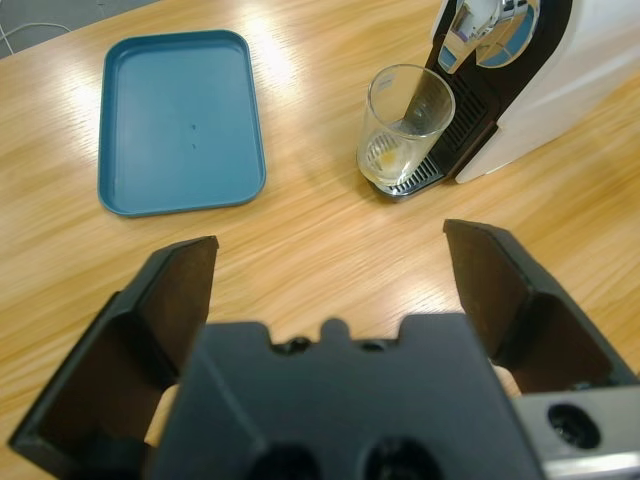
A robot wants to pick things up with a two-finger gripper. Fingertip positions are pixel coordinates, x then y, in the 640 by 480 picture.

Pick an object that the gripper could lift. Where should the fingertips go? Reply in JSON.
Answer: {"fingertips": [[93, 127], [119, 124]]}

